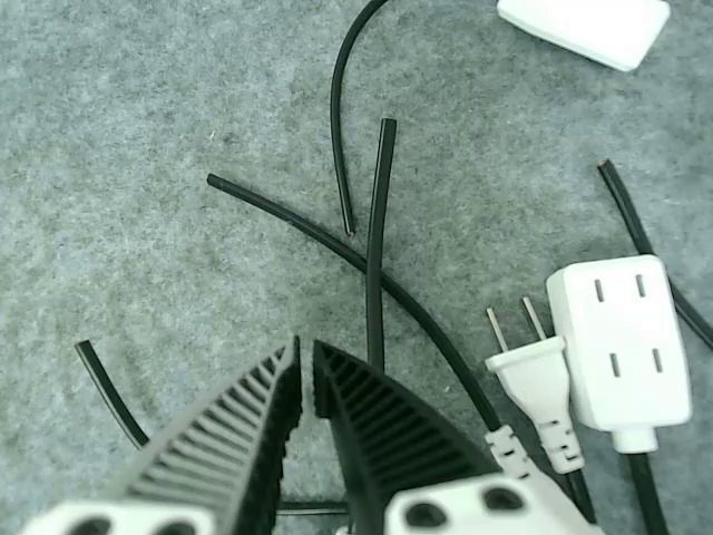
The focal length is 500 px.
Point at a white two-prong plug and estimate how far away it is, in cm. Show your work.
Pixel: (533, 373)
Edge pixels: (514, 401), (566, 367)
Apparent size = sqrt((566 - 514)^2 + (401 - 367)^2) = 62 px
Physical size ≈ 1.8 cm
Depth = focal length * physical size / apparent size = 500 * 1.8 / 62 = 14.5 cm
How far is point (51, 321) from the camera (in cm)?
16.4
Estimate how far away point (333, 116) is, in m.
0.167
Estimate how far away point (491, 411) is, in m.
0.149
